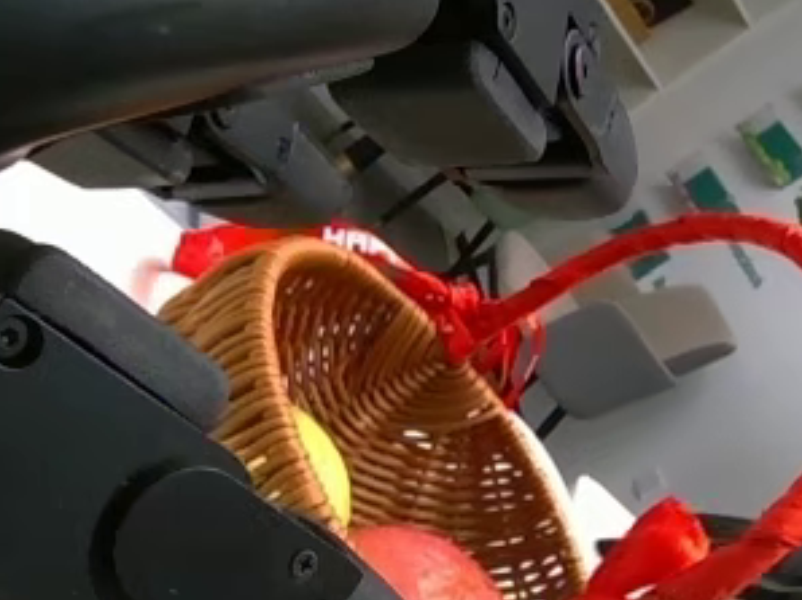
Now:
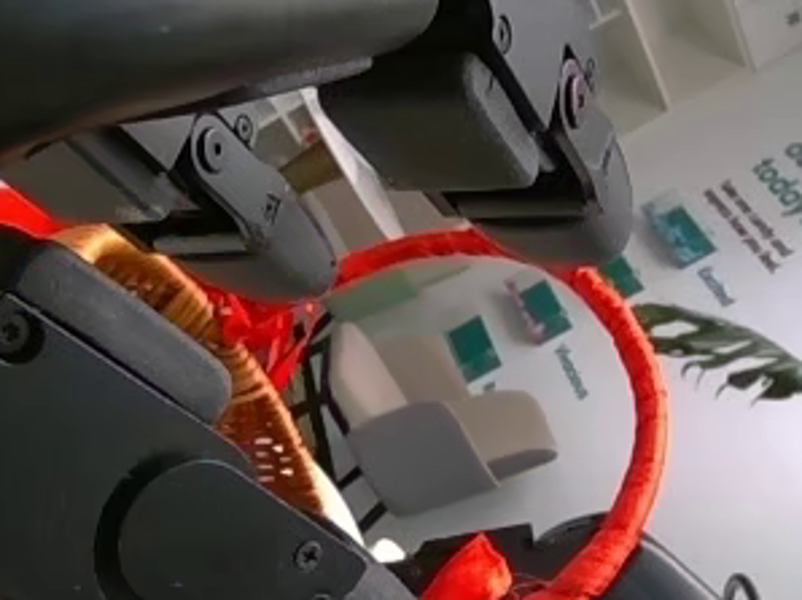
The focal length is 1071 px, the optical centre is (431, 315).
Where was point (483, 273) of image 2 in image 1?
[643, 165]
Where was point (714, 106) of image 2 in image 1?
out of view
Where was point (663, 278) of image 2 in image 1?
out of view
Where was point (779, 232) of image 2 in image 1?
out of view
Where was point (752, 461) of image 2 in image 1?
out of view
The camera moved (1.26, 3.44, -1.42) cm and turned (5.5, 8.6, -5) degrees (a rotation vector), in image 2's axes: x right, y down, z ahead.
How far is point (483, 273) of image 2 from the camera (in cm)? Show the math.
In image 1: (643, 165)
Lens distortion: small
Without the rotation = (643, 165) rotated by (-5.5, -8.6, 5) degrees = (486, 282)
Shift in y = 282 - 273 = 9 px, too small to triangulate
Depth ≈ 410.2 cm
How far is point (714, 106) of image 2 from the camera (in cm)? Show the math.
In image 1: out of view, so can't triangulate
Depth ≈ 407.1 cm
